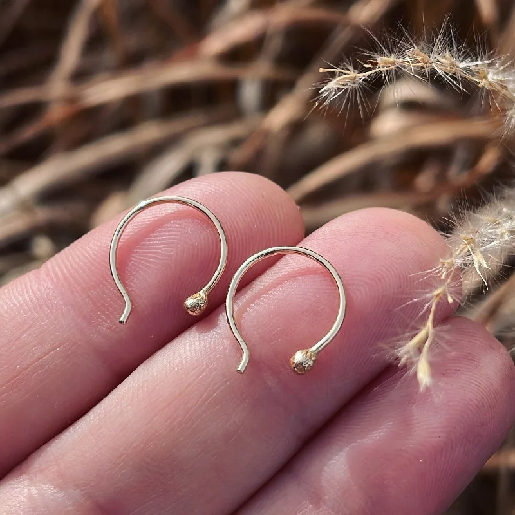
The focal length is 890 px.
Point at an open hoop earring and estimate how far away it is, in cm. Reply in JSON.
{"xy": [193, 299], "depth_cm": 9.8}
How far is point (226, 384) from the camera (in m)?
0.10
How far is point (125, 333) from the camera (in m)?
0.10
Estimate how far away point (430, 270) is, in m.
0.10
